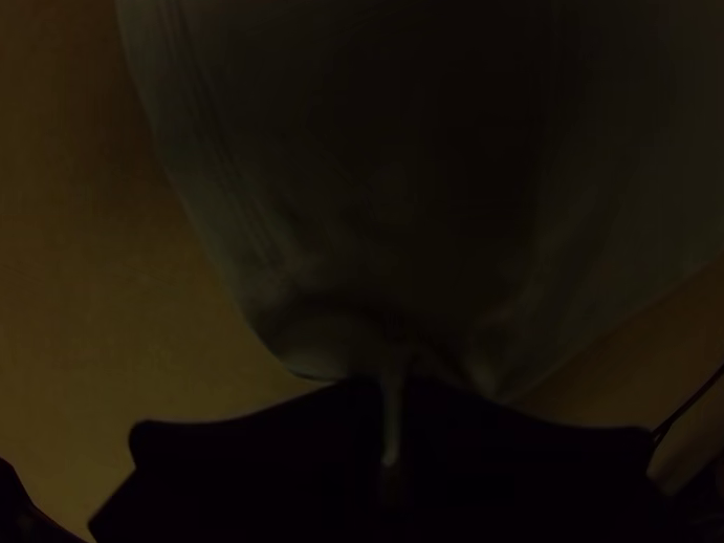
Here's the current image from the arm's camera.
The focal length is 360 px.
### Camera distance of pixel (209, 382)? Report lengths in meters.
0.114 meters

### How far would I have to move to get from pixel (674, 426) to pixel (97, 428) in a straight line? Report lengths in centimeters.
41.2 centimeters

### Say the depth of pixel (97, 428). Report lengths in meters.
0.117 meters

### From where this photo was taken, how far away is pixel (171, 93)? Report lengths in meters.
0.077 meters

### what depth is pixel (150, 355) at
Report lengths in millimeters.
106 millimeters

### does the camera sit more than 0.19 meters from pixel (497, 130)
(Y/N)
N

